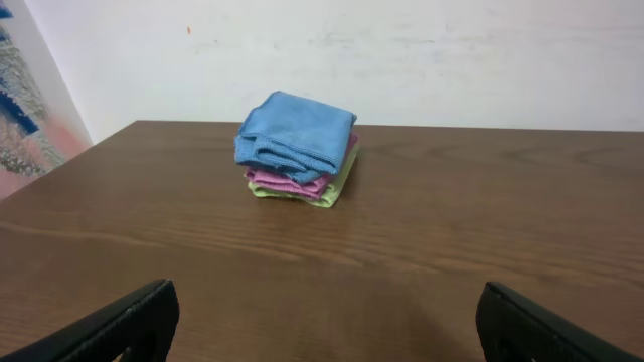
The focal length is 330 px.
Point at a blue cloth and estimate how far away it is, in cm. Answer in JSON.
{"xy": [292, 139], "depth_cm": 37.8}
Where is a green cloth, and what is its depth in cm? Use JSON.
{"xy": [327, 200], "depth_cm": 40.1}
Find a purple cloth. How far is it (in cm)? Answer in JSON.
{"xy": [269, 180], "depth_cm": 39.3}
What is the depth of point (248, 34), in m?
0.624
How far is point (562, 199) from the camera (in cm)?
39.5
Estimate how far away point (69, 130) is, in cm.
77.3
